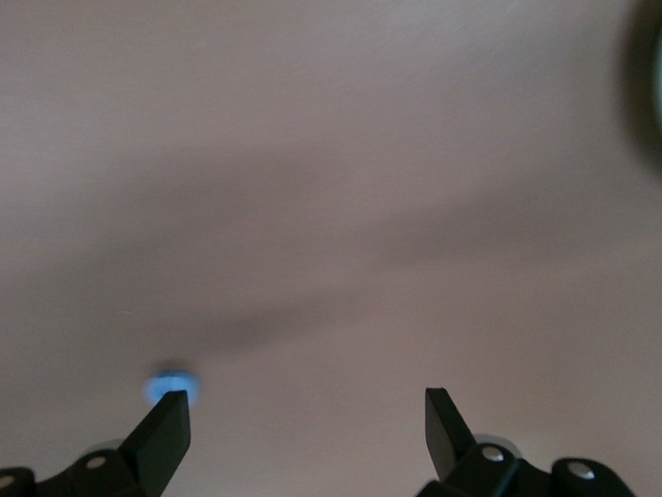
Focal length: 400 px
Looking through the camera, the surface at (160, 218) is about 0.256 m away.
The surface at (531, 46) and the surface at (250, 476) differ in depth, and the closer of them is the surface at (531, 46).
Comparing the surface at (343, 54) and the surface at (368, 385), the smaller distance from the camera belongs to the surface at (343, 54).
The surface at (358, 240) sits 0.273 m from the camera.
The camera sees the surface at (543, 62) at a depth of 0.244 m.
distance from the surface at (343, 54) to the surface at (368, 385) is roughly 0.236 m
